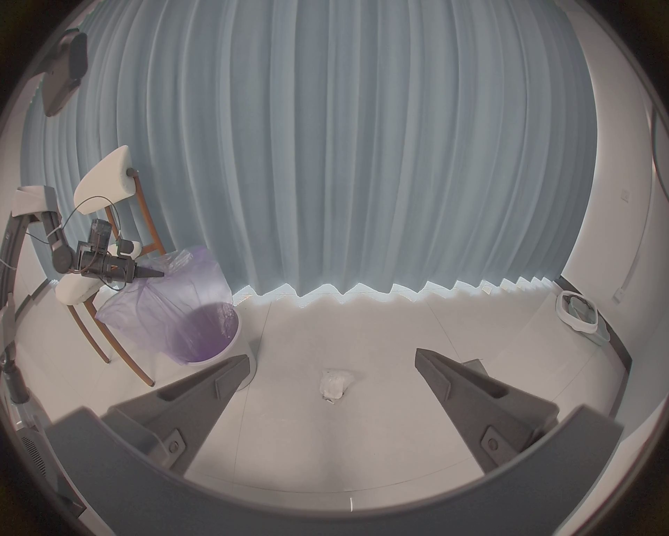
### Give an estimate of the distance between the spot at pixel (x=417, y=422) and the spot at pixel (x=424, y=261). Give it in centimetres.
Around 65.1 centimetres.

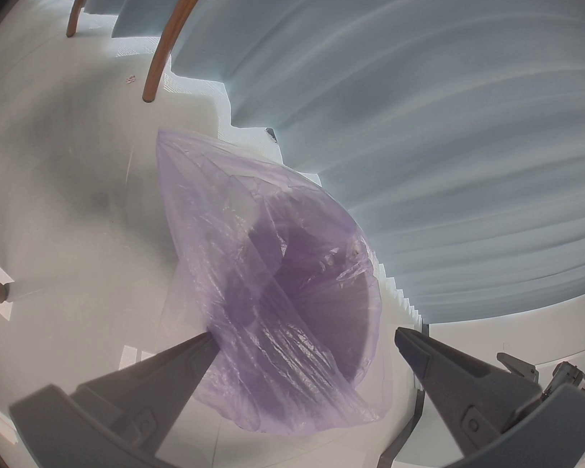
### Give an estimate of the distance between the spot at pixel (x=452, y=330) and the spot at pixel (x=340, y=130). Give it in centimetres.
Around 226.5 centimetres.

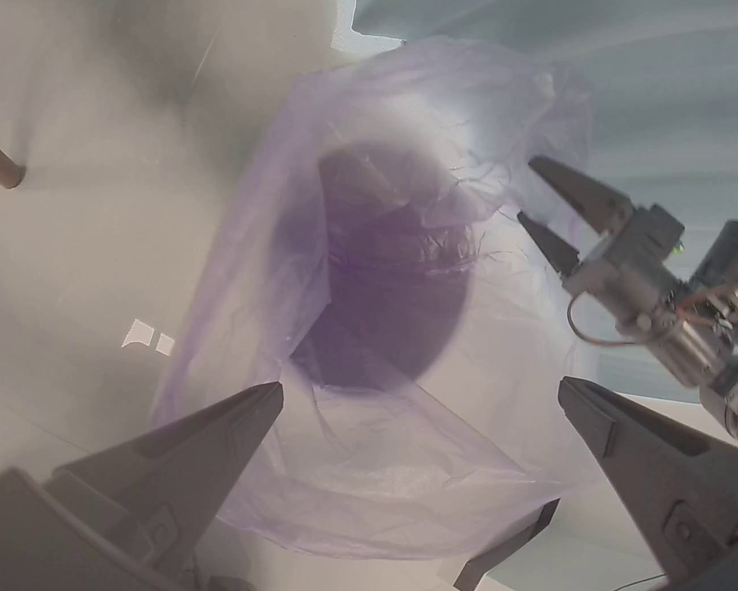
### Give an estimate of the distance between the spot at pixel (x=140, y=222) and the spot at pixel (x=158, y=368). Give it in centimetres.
Around 17.7 centimetres.

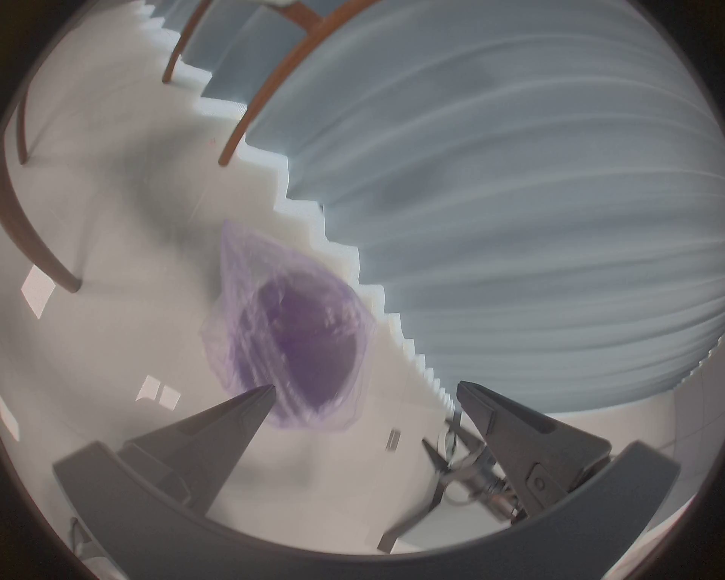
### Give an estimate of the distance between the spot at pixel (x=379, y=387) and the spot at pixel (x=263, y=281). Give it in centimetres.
Around 74.2 centimetres.

